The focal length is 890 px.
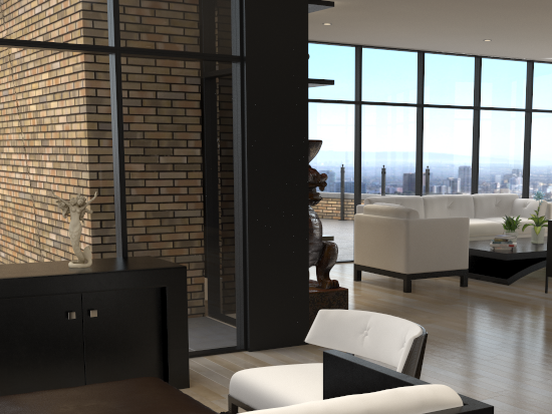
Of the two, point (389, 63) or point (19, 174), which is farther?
point (389, 63)

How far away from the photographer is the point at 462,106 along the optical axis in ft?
39.8

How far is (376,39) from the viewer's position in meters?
10.7

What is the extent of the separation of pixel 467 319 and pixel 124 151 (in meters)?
3.27

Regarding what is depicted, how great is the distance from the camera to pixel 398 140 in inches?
462

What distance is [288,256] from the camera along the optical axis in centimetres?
638

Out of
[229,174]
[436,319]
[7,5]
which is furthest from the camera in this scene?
[436,319]

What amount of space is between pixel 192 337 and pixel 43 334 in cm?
138

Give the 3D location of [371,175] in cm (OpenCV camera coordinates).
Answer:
(125, -40, 1157)

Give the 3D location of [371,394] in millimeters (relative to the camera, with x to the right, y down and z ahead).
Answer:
(242, 477, 2213)

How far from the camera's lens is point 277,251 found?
634 cm

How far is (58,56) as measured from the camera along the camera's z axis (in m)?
5.68

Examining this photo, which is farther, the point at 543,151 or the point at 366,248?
the point at 543,151

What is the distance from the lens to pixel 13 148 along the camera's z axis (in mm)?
5584

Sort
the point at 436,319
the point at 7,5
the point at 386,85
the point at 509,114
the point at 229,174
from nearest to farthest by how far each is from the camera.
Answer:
the point at 7,5 < the point at 229,174 < the point at 436,319 < the point at 386,85 < the point at 509,114

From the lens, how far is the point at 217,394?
17.0 feet

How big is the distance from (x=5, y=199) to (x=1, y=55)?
847 millimetres

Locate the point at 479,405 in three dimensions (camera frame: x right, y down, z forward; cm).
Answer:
(54, 52, 227)

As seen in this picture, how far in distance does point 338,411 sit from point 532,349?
4.49 meters

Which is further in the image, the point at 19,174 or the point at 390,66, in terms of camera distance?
the point at 390,66

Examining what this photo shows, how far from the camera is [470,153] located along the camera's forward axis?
12315 millimetres

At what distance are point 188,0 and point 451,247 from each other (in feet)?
13.9

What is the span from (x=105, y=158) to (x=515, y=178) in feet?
27.1
